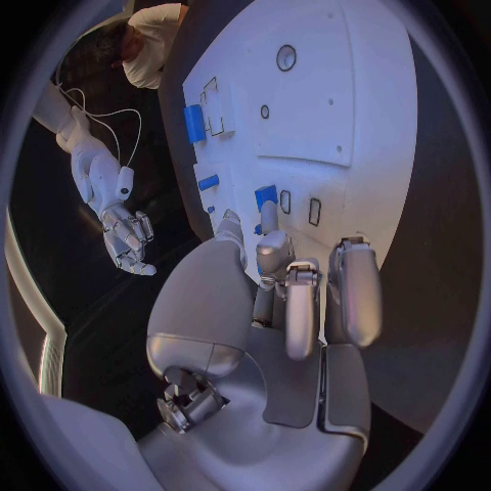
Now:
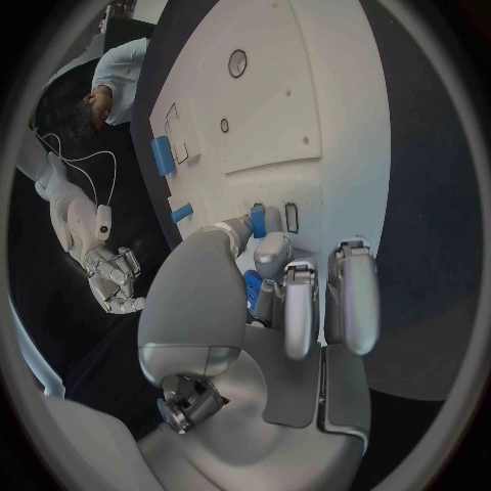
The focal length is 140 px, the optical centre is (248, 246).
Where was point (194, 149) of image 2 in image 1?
[230, 126]
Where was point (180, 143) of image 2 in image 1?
[216, 116]
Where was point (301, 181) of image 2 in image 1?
[328, 182]
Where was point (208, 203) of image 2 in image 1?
[235, 178]
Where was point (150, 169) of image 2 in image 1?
[177, 133]
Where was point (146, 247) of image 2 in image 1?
[162, 207]
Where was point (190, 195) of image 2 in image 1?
[218, 167]
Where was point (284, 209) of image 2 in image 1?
[309, 202]
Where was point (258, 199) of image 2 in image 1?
[286, 187]
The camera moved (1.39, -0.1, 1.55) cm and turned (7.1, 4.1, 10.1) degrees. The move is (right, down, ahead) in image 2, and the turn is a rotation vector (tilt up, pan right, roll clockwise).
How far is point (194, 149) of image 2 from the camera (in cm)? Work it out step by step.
In image 1: (230, 126)
Lens distortion: too large to triangulate
Depth by eye ≈ 16.7 cm
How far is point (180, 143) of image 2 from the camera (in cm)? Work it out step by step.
In image 1: (216, 116)
Lens distortion: too large to triangulate
Depth by eye ≈ 16.4 cm
